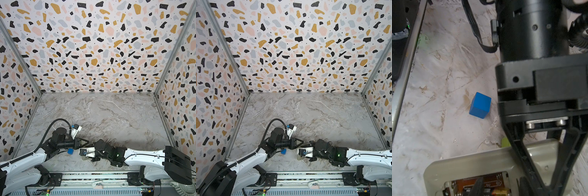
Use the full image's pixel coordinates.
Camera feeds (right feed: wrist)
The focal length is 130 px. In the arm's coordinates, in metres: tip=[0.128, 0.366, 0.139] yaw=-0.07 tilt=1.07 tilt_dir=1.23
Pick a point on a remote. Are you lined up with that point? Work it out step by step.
Remote: pixel (472, 165)
Spot straight below the gripper: (489, 185)
Error right in the image ≈ -0.016 m
Error up in the image ≈ 0.014 m
Image right, in the arm's axes = (cos(yaw), sin(yaw)) = (cos(-0.07), sin(-0.07)) = (0.998, -0.070)
Image up, in the arm's axes = (-sin(yaw), cos(yaw)) = (0.070, 0.998)
Move = error right × image right + error up × image up = -0.016 × (0.998, -0.070) + 0.014 × (0.070, 0.998) = (-0.015, 0.015) m
Goal = tip + move = (0.128, 0.366) + (-0.015, 0.015) = (0.113, 0.381) m
Length of the move = √((-0.015)² + 0.015²) = 0.021 m
Lined up (within 0.02 m)? 0.021 ≥ 0.02, so no
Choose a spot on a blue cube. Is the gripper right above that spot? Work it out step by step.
Blue cube: pixel (480, 105)
Spot straight below the gripper: (489, 185)
Error right in the image ≈ 0.006 m (measured parallel to the ground, though from here the point appears left of the landing spot)
Error up in the image ≈ 0.118 m
Image right, in the arm's axes = (cos(yaw), sin(yaw)) = (cos(-0.07), sin(-0.07)) = (0.998, -0.070)
Image up, in the arm's axes = (-sin(yaw), cos(yaw)) = (0.070, 0.998)
Move = error right × image right + error up × image up = 0.006 × (0.998, -0.070) + 0.118 × (0.070, 0.998) = (0.014, 0.117) m
Goal = tip + move = (0.128, 0.366) + (0.014, 0.117) = (0.142, 0.483) m
Length of the move = √(0.014² + 0.117²) = 0.118 m
Lined up (within 0.02 m)? 0.118 ≥ 0.02, so no
